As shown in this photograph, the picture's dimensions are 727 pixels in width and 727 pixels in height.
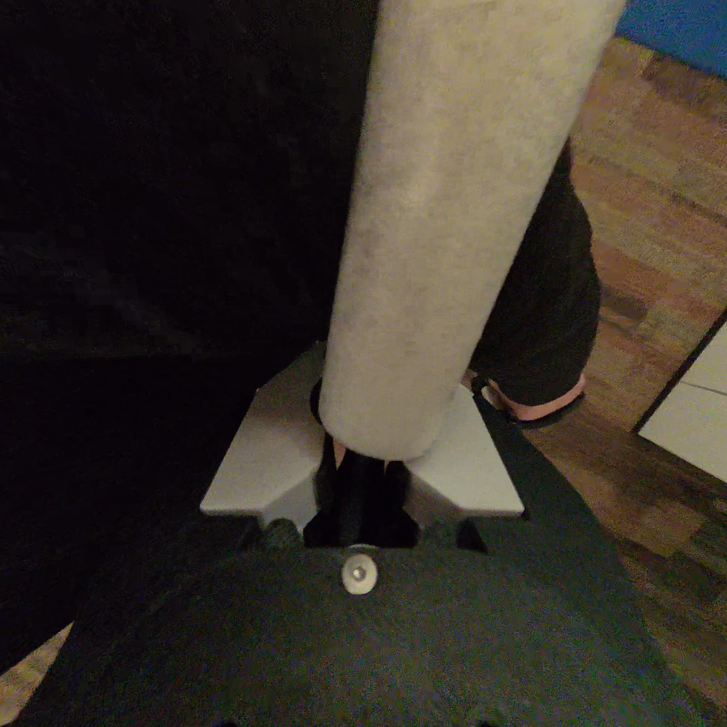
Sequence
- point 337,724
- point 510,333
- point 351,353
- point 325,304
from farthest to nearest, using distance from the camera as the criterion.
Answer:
point 510,333, point 325,304, point 351,353, point 337,724

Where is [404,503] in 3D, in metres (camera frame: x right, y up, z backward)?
(0.010, -0.035, -0.077)

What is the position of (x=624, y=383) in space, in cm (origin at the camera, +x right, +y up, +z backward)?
(107.8, -8.1, -126.2)

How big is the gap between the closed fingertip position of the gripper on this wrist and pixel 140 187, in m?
0.114

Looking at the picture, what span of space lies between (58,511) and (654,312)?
1.675m

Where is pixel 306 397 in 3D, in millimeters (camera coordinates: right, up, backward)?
(-17, -10, -92)

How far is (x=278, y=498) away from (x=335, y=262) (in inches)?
2.13

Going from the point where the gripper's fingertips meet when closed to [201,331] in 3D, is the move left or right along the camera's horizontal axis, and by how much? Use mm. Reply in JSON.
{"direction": "left", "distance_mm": 29}

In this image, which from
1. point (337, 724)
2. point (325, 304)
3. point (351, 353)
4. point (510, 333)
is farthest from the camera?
point (510, 333)

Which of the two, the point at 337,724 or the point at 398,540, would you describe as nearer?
the point at 337,724

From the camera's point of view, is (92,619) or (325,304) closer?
(92,619)

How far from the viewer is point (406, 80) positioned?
0.118 feet

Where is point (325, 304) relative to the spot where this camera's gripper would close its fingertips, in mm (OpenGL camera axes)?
(-10, 1, 72)

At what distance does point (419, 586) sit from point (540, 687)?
0.018m

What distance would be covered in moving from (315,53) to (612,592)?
3.87 inches

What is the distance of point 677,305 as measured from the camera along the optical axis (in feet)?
3.877

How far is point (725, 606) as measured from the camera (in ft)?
4.541

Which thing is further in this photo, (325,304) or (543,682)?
(325,304)

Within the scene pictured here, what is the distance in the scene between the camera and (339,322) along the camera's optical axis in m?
0.057

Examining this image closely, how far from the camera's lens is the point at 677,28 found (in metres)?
1.017

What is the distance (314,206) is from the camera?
0.062 meters

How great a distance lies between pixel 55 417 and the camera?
0.070 metres

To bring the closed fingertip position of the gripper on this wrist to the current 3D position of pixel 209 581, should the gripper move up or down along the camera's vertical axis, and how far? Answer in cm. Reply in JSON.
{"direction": "down", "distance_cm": 4.9}

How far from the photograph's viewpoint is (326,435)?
0.260 ft

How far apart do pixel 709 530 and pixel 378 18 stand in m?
2.130

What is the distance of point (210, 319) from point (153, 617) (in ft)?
0.151

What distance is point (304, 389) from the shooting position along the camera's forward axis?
96mm
